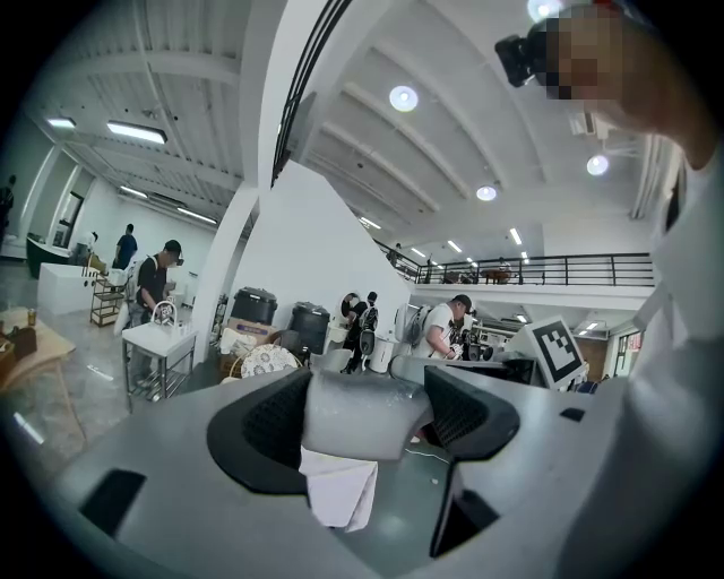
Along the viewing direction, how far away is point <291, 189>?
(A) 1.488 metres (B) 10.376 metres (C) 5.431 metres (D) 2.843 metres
D
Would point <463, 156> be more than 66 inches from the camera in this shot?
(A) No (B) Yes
B
